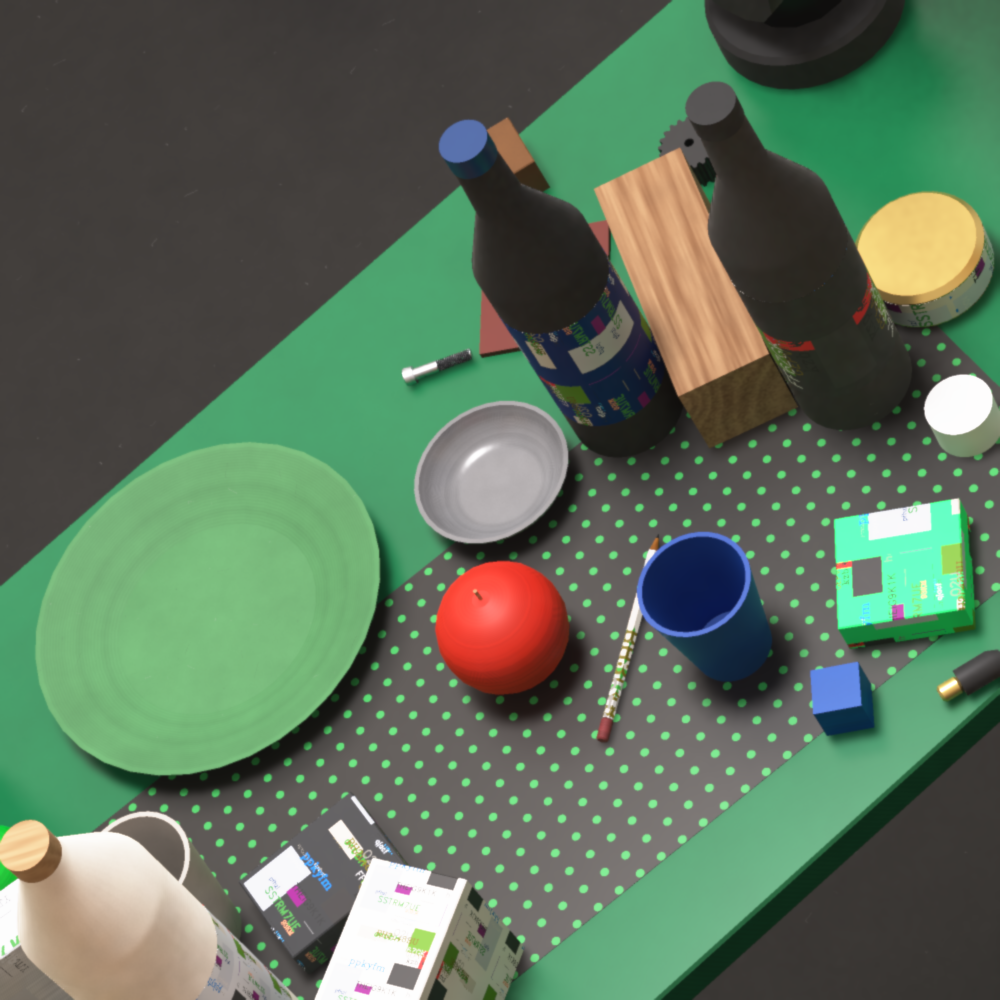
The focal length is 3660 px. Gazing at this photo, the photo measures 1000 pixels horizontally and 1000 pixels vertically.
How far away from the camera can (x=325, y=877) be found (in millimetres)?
2231

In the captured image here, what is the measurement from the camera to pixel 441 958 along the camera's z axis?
6.882 ft

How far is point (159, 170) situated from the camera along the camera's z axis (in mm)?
3851

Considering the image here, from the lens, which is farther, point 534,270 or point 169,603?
point 169,603

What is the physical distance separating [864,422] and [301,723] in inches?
15.92

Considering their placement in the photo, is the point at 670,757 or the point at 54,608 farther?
the point at 54,608

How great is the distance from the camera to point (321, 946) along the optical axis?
2220mm

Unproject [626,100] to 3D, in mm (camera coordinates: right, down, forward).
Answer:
(86, -272, 2491)

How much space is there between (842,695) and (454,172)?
1.260 ft

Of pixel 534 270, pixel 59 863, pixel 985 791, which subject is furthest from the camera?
pixel 985 791

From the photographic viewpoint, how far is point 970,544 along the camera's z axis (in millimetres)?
2217

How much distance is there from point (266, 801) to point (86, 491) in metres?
1.40

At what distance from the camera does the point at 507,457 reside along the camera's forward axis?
2.37 m

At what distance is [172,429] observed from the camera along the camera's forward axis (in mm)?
3669

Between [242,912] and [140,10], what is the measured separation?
1895 millimetres

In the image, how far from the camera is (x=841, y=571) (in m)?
2.21

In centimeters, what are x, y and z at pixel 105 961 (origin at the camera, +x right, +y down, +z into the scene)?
(-21.6, 25.3, 200.2)
